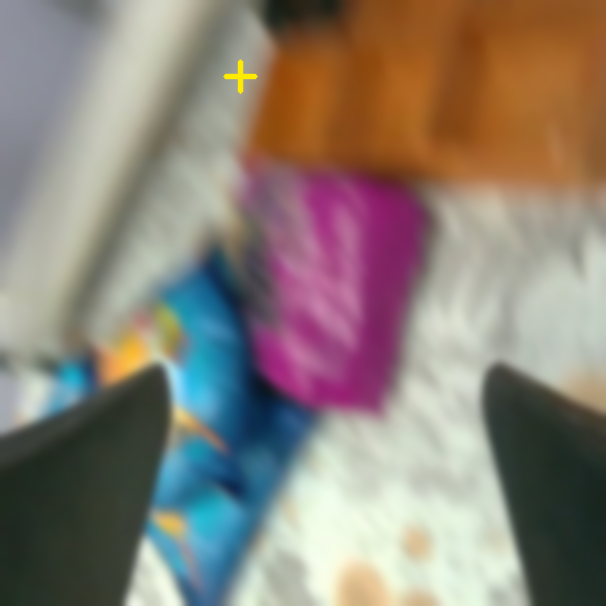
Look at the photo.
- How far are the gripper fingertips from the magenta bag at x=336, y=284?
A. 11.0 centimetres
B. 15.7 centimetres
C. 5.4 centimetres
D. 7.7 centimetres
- B
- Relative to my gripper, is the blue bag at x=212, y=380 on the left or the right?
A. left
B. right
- A
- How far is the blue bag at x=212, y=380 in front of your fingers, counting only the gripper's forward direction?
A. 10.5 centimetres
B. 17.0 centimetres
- A
